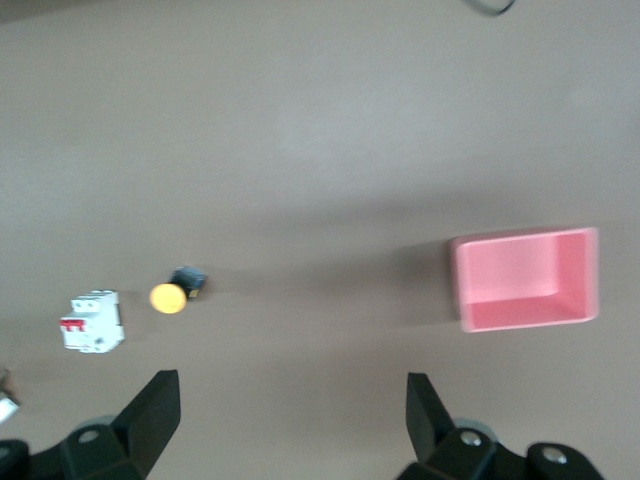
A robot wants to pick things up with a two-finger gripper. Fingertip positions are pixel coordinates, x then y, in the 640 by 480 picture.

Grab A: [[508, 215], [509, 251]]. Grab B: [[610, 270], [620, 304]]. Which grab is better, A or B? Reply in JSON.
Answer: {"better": "A", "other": "misses"}

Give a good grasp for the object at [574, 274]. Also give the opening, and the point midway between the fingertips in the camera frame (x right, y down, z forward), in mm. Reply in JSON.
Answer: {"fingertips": [[523, 293], [527, 333]], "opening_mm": 54, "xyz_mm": [251, 89, 476]}

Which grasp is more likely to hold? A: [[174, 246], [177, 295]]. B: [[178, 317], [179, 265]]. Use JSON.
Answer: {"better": "B", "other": "finger_hits_object"}

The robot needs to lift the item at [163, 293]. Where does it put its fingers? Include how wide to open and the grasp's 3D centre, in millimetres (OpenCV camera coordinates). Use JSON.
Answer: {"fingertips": [[164, 273], [192, 310]], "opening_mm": 59, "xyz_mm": [-186, 65, 498]}

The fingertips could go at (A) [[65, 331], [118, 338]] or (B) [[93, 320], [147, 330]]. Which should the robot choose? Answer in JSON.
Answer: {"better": "A", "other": "finger_hits_object"}

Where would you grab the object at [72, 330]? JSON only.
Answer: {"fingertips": [[67, 304], [112, 351]]}

